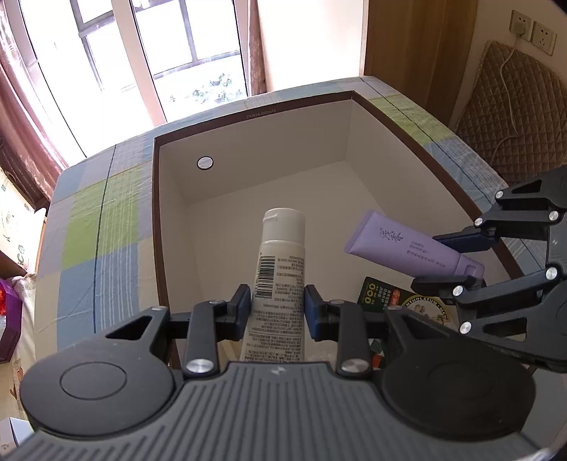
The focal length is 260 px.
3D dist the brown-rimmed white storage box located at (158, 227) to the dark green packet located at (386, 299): 22.3 cm.
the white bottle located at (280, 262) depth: 14.9 cm.
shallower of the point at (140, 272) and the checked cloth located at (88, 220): The point at (140, 272).
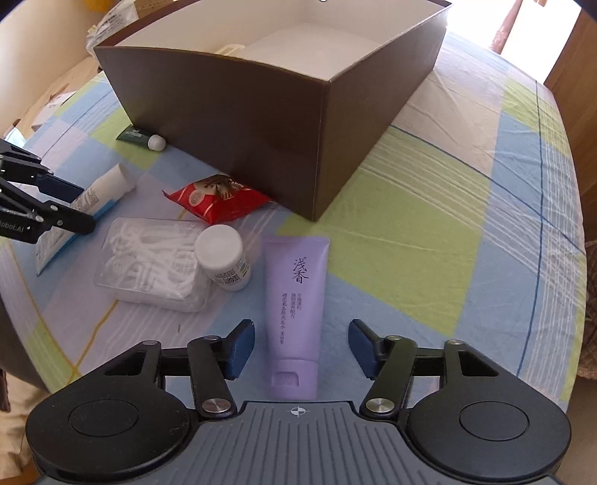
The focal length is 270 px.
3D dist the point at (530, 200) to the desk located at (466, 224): 11.2 cm.
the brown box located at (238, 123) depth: 14.7 cm.
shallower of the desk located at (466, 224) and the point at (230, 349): The point at (230, 349).
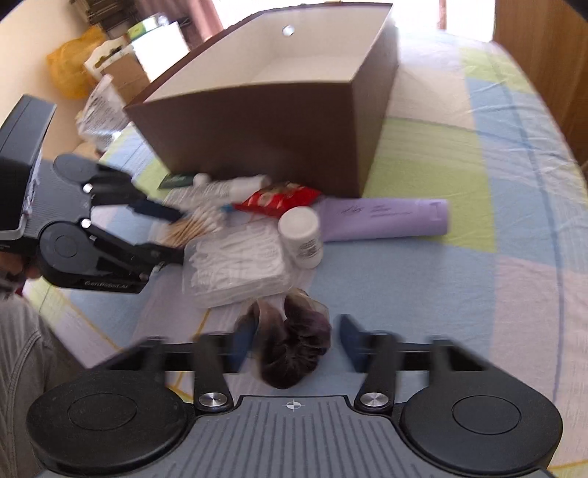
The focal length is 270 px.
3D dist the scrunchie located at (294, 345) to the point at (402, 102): 33.2 cm.
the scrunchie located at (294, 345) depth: 13.3 cm.
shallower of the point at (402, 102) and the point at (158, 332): The point at (158, 332).
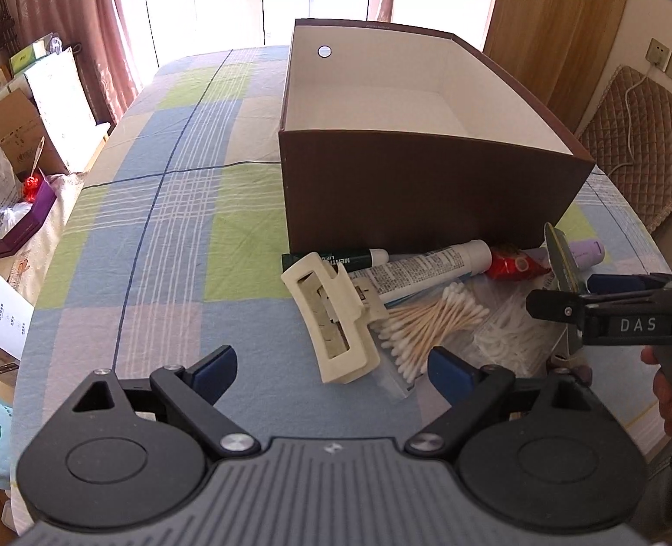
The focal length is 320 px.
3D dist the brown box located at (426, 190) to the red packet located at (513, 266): 9.2 cm.
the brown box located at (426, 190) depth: 20.7 cm.
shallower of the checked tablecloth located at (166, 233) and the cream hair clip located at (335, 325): The cream hair clip.
